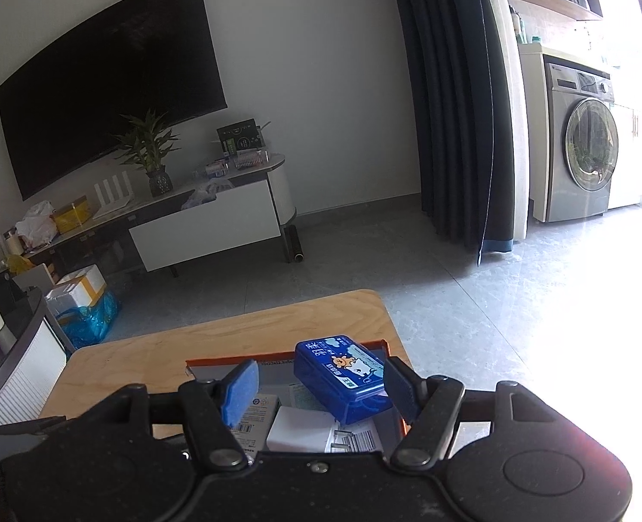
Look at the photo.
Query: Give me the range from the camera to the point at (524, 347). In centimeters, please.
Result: 73.2 centimeters
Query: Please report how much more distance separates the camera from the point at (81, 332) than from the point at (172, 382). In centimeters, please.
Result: 68.1 centimeters
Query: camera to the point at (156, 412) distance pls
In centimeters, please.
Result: 7.7 centimeters
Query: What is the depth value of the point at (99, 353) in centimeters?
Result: 43.3 centimeters
